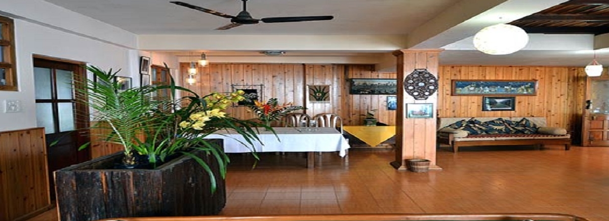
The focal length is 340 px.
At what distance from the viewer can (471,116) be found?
829cm

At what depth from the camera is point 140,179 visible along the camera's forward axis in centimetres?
206

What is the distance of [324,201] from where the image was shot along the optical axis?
12.7 ft

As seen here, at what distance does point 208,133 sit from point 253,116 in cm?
617

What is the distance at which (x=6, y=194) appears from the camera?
3.28m

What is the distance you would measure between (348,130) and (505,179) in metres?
3.09

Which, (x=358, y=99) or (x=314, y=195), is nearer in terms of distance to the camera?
(x=314, y=195)

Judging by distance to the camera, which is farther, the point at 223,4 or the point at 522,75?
the point at 522,75

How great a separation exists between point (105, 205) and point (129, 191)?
0.55 feet

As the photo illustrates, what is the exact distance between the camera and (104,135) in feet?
7.80

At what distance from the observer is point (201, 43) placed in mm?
5569

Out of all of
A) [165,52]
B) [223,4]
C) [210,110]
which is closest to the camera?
[210,110]

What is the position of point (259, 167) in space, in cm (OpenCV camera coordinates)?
(-75, 97, 582)

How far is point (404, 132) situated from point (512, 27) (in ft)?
9.62

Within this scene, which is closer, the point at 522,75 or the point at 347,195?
the point at 347,195

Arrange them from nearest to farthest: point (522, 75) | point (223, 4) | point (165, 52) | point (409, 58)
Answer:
point (223, 4) → point (409, 58) → point (165, 52) → point (522, 75)

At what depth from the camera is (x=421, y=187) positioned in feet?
14.5

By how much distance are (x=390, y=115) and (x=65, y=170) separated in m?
7.32

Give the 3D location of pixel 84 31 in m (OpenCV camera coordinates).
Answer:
(-2.68, -0.97, 4.27)

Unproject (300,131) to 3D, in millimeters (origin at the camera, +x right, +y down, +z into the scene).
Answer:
(-58, 345, 5671)

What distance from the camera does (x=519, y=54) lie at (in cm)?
575

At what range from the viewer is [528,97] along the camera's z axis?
8.23 m

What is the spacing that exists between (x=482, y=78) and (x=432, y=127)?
3.74m
